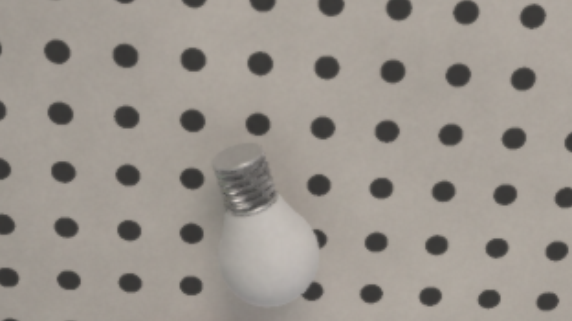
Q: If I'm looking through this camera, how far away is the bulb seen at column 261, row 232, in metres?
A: Approximately 0.210 m
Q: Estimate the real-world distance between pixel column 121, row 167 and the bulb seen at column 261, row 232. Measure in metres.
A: Approximately 0.038 m
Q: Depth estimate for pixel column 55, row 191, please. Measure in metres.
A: Approximately 0.229 m
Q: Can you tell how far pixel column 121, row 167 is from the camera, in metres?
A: Approximately 0.226 m
